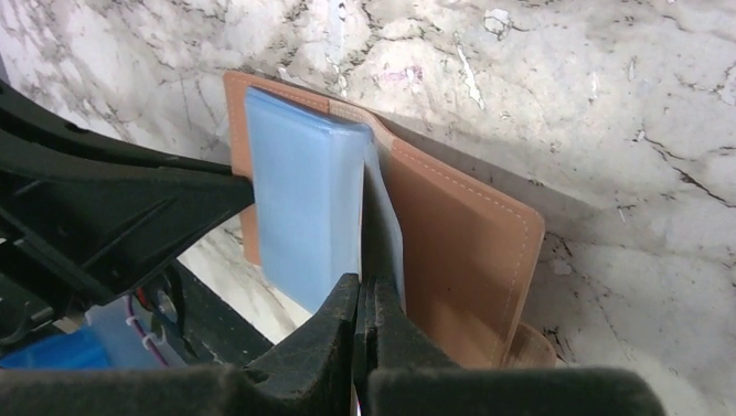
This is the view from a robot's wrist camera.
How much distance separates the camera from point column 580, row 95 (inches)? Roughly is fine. Approx. 5 inches
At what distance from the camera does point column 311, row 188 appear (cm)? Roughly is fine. Approx. 19 centimetres
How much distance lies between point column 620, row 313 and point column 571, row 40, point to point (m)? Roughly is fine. Approx. 0.08 metres
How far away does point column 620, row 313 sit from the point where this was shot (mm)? Approx. 134 millimetres
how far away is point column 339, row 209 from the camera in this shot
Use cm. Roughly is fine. Approx. 19 centimetres
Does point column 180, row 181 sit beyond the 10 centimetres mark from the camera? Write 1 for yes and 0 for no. 1
